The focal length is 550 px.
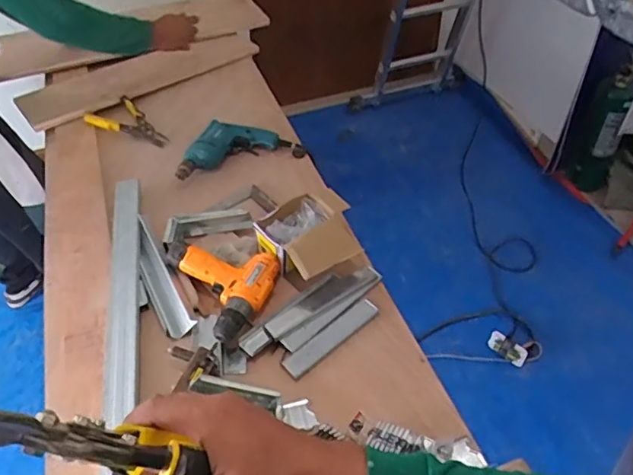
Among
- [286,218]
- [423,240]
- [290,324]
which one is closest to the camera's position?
[290,324]

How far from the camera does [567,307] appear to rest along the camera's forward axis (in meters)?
1.817

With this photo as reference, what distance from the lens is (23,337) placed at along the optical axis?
183.0cm

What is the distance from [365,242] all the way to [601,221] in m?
0.857

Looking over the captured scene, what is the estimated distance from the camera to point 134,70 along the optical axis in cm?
155.3

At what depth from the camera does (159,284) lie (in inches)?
39.21

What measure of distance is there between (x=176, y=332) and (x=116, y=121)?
0.726m

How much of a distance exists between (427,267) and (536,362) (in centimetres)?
46.3

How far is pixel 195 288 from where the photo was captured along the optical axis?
0.995 m

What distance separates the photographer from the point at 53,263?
3.498ft

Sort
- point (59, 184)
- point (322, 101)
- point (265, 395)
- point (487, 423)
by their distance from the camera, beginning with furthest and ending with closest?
1. point (322, 101)
2. point (487, 423)
3. point (59, 184)
4. point (265, 395)

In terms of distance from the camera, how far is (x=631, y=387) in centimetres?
164.6

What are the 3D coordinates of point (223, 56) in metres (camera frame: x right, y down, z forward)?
(-0.282, -0.544, 1.643)

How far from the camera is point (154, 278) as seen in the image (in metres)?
1.007

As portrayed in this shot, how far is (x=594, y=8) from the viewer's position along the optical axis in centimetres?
127.2

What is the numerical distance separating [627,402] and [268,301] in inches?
47.44

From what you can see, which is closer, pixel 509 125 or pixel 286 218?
pixel 286 218

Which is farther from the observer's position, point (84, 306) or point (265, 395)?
point (84, 306)

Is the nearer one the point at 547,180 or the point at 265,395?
the point at 265,395

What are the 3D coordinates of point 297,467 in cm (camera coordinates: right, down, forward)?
(-1.3, 15.0, 35.8)

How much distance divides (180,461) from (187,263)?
2.227 ft

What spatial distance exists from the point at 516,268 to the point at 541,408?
48.0 centimetres

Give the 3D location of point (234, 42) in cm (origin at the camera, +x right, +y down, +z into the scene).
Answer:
(-24.8, -58.9, 164.9)
